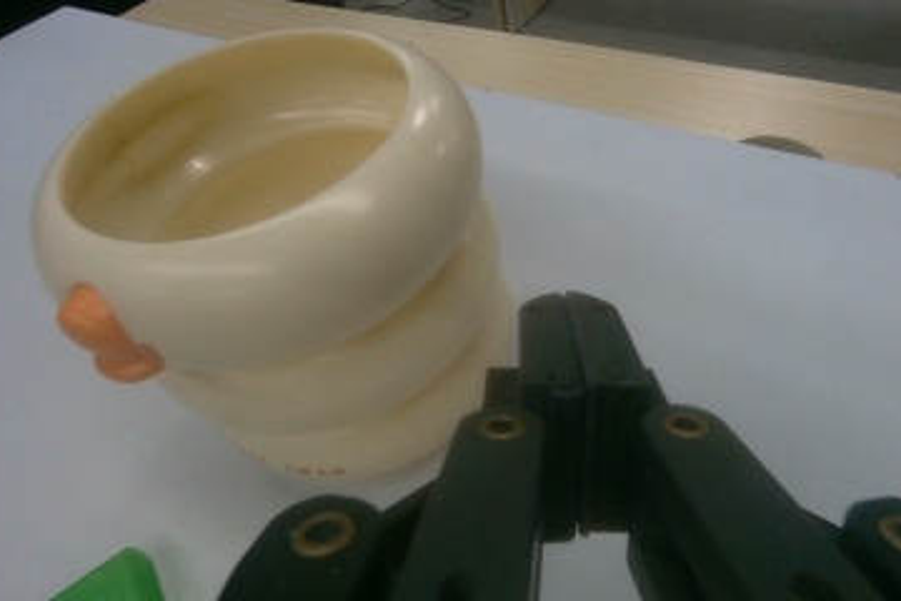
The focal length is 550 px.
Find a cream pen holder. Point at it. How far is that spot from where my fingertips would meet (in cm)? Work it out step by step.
Where the fingertips would meet: pixel (557, 332), depth ≈ 11.2 cm
Cream pen holder: pixel (266, 234), depth ≈ 8.9 cm
Forward = object depth - fingertip depth = 8.9 - 11.2 = -2.3 cm
Right of the fingertips ≈ -4.9 cm
Down from the fingertips ≈ -1.7 cm
Total distance = sqrt(forward^2 + right^2 + down^2) = sqrt((-2.3)^2 + (-4.9)^2 + (-1.7)^2) = 5.7 cm
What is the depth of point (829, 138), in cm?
28.2
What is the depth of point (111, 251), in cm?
9.9
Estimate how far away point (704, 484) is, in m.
0.060
